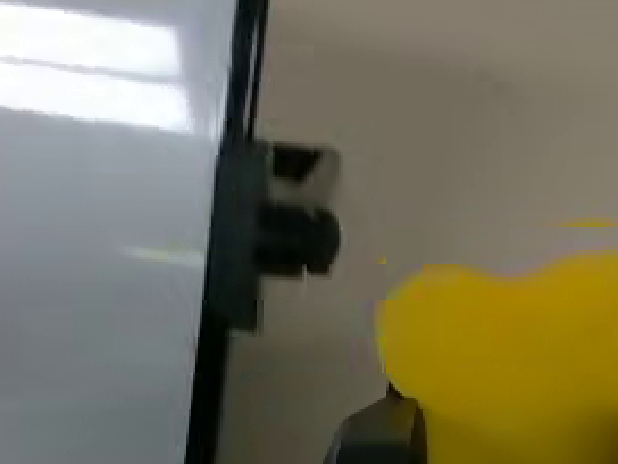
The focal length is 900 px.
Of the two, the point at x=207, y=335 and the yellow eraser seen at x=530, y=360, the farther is the point at x=207, y=335.
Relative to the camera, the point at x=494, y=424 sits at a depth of 9.1 centimeters.
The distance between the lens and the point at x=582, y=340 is 9.3 centimeters.
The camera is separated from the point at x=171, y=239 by 14.3 centimeters.
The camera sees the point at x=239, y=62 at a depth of 14.2 centimeters.
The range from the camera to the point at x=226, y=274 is 14.1 centimeters.
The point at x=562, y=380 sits 9.2 centimeters from the camera.
